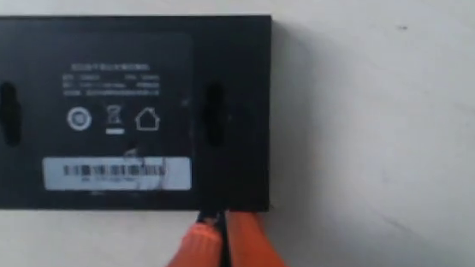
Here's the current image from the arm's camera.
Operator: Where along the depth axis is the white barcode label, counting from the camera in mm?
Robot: 114 mm
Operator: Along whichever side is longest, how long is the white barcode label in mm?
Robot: 40 mm
